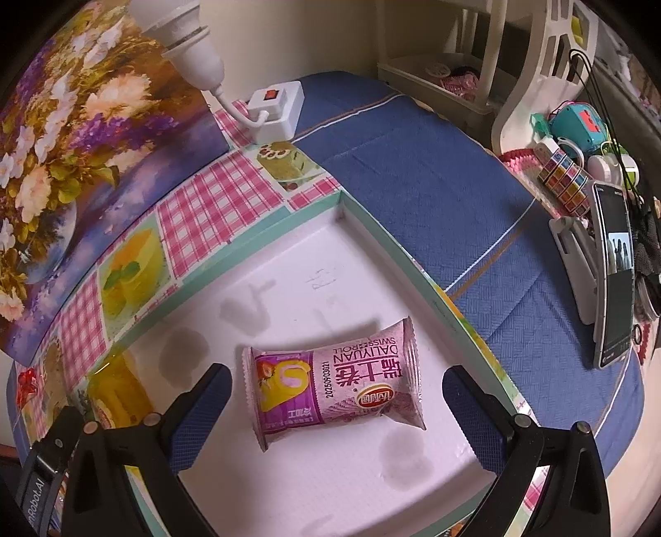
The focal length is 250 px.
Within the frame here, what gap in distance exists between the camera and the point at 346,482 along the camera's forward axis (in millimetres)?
132

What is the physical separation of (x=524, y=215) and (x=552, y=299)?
87mm

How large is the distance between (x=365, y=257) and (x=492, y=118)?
30.2 cm

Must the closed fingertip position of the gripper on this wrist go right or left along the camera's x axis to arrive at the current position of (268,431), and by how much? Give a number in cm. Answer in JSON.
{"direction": "left", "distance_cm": 3.7}

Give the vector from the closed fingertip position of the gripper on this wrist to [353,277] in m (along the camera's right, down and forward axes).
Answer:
(0.012, -0.046, 0.051)

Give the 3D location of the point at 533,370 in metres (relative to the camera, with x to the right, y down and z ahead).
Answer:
(0.152, 0.061, 0.143)

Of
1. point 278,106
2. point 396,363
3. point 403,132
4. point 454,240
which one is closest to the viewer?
point 396,363

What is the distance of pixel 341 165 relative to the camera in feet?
0.728

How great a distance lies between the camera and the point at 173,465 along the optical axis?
51 millimetres

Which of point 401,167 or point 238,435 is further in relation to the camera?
point 401,167

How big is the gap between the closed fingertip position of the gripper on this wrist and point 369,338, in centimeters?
2.2

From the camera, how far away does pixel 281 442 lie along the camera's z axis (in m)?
0.145

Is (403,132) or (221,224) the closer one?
(221,224)

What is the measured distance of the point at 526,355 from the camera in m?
0.148

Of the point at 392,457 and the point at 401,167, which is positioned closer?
the point at 392,457

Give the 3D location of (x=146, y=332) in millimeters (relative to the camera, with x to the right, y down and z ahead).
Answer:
(-157, 35, 166)

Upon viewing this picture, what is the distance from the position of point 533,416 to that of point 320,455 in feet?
0.526

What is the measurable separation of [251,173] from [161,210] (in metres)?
0.118

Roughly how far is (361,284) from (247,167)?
0.587 feet

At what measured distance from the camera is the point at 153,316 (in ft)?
0.533

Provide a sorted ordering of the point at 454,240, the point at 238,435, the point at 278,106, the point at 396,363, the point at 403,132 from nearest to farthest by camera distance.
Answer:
the point at 396,363
the point at 238,435
the point at 454,240
the point at 278,106
the point at 403,132

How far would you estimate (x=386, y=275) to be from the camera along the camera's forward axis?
0.177 metres

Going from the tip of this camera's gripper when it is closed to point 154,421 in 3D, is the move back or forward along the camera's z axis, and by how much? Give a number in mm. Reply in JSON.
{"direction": "back", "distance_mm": 69}

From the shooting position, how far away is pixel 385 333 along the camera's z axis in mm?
138

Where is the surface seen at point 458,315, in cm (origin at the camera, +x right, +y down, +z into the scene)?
(8.7, 1.8, 16.4)

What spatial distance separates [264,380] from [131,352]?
14.4 cm

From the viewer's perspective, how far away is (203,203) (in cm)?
22.6
